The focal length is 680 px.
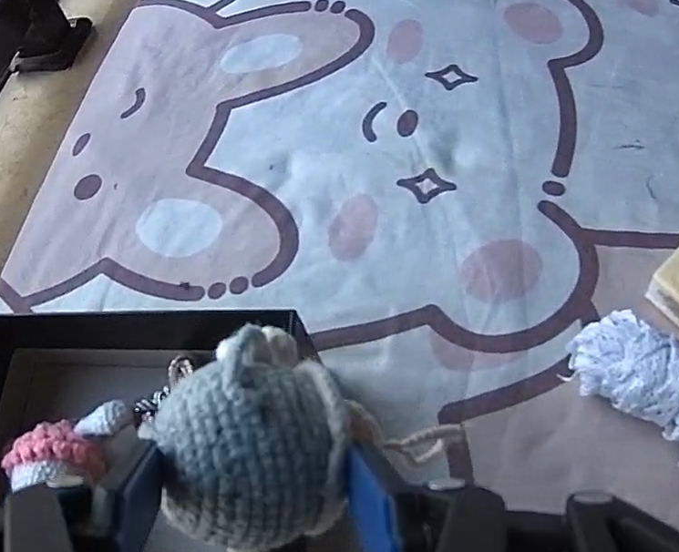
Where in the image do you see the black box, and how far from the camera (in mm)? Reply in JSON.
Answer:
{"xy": [137, 336], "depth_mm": 353}

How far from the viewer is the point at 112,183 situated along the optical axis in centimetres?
47.0

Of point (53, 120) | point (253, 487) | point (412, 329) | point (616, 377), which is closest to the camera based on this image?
point (253, 487)

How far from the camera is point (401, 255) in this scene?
1.303 ft

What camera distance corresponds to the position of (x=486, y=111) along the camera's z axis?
44.6 centimetres

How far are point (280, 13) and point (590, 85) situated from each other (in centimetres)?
25.5

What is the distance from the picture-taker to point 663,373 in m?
0.296

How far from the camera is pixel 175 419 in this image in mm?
128

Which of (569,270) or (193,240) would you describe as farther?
(193,240)

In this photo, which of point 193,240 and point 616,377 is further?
point 193,240

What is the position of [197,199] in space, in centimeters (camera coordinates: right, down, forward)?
(-9.5, -5.2, 44.8)

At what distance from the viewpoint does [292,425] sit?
0.125 meters

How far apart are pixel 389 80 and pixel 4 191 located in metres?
0.363

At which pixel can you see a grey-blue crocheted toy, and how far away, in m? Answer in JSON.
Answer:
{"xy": [246, 449], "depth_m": 0.121}

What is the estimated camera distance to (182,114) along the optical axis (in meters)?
0.496

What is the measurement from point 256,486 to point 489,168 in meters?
0.336

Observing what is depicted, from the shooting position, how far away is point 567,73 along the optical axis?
45.7 cm

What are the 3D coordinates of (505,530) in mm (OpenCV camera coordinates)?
(22, 33, 82)

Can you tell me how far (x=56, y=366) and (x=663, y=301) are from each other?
1.172 feet
